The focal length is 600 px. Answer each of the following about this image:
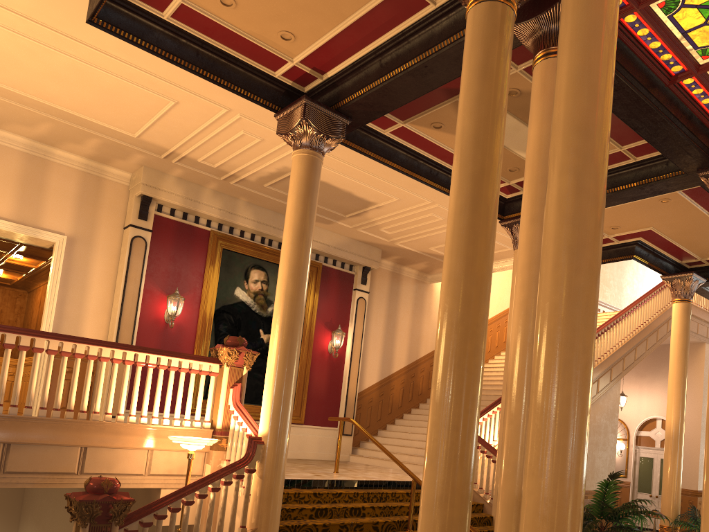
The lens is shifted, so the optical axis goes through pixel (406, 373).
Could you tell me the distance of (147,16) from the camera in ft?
19.7

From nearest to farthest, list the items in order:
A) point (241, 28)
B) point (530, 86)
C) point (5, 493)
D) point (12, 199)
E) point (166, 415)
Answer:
point (241, 28) → point (530, 86) → point (166, 415) → point (12, 199) → point (5, 493)

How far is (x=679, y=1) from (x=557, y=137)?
285 centimetres

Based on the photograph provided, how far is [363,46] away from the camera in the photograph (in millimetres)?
6262

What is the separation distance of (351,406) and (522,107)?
25.4 feet

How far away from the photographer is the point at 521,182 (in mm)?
9190

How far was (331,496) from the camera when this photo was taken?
26.6 feet

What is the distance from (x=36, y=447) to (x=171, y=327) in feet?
15.0

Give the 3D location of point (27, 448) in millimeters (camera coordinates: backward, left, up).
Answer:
(-6212, 3855, -776)

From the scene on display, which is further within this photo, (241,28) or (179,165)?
(179,165)

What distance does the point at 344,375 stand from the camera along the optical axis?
13353 millimetres

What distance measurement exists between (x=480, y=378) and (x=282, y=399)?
3.22 metres

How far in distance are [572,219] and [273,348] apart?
4119mm

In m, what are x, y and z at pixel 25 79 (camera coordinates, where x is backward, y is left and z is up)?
(-7.70, 4.86, 3.76)

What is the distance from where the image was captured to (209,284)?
36.8ft

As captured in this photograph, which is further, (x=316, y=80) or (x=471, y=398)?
(x=316, y=80)

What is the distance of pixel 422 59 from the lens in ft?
19.5

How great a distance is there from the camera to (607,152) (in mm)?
3565

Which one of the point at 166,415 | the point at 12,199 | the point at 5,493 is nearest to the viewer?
the point at 166,415

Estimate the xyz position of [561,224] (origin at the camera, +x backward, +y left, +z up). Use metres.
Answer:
(-3.48, -0.91, 0.86)

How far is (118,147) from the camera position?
9.49 meters

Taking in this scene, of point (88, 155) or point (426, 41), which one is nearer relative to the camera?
point (426, 41)

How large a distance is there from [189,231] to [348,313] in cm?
386
